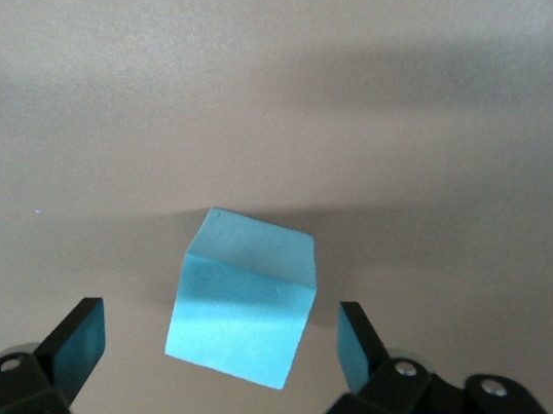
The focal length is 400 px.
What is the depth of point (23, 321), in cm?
27.2
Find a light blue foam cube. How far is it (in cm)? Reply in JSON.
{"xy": [244, 302], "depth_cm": 18.2}
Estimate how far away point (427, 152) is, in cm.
21.1
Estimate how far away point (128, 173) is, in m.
0.233
